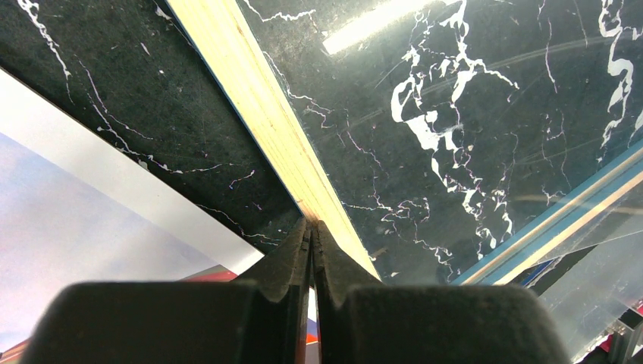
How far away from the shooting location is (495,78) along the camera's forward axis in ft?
0.590

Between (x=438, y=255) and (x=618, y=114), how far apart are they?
0.182 metres

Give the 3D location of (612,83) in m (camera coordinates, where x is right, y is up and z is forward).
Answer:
(0.211, 0.072, 0.230)

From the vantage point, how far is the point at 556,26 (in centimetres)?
18.1

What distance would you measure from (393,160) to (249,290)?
151mm

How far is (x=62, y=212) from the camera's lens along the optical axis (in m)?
0.115

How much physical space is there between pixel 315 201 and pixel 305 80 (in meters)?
0.051

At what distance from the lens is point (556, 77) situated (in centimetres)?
20.1

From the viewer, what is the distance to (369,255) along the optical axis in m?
0.207

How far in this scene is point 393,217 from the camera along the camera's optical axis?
7.84 inches

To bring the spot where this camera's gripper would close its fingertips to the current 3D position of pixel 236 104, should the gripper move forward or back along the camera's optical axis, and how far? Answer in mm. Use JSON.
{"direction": "back", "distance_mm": 33}

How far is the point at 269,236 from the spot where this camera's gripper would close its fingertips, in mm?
28

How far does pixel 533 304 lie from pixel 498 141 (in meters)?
0.202

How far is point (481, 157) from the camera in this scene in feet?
0.680

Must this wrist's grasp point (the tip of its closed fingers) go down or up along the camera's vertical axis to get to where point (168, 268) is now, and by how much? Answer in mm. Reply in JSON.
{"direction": "down", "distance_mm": 19}

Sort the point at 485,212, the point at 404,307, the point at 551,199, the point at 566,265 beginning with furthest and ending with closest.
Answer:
1. the point at 566,265
2. the point at 551,199
3. the point at 485,212
4. the point at 404,307

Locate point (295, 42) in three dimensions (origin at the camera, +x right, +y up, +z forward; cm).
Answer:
(-0.8, 5.5, 12.7)

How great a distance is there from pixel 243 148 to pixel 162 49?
4.6cm

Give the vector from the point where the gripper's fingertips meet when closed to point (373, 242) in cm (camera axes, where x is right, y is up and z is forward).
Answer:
(3.8, -1.7, 5.3)

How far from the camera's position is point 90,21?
0.322 ft

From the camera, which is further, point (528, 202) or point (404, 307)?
point (528, 202)

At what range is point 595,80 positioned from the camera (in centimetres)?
21.9

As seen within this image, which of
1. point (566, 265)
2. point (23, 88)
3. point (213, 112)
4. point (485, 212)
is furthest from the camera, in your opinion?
point (566, 265)

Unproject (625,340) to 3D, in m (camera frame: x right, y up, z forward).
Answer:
(0.629, -0.315, 0.658)

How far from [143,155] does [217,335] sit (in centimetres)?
11.1

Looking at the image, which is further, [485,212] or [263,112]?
[485,212]
